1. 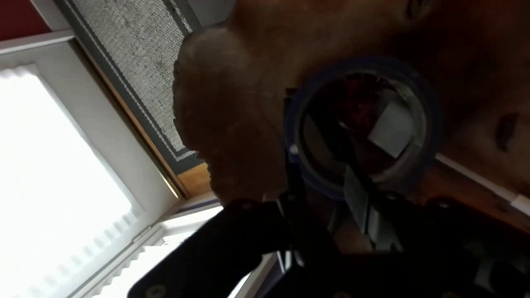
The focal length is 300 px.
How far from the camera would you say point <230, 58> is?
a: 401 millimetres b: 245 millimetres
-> b
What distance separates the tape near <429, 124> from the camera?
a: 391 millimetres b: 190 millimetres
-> b
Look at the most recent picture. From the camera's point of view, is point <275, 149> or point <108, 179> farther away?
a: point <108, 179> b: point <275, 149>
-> a
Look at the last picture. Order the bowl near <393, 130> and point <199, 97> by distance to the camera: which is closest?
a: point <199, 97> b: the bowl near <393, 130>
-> b
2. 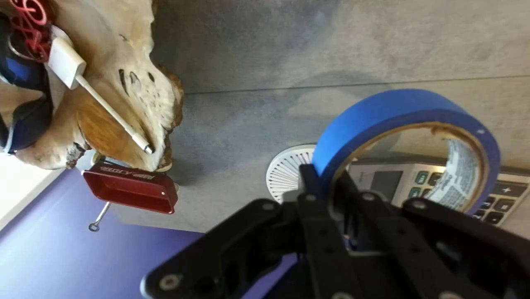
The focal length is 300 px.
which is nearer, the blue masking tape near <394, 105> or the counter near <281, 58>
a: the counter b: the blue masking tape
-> b
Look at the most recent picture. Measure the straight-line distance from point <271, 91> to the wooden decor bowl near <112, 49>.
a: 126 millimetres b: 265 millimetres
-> a
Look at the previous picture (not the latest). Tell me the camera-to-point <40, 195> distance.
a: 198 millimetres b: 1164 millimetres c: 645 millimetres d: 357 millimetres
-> b
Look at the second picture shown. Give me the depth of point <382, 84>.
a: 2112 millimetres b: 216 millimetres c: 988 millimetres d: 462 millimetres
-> b
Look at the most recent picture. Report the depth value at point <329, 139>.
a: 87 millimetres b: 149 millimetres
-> b
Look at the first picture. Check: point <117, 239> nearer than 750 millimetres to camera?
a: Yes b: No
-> b
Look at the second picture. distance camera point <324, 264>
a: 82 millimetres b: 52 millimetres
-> a
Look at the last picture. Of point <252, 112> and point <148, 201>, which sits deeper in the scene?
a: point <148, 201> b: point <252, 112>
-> a
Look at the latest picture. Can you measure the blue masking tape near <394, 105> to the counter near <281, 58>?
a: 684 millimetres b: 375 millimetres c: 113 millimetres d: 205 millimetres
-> c
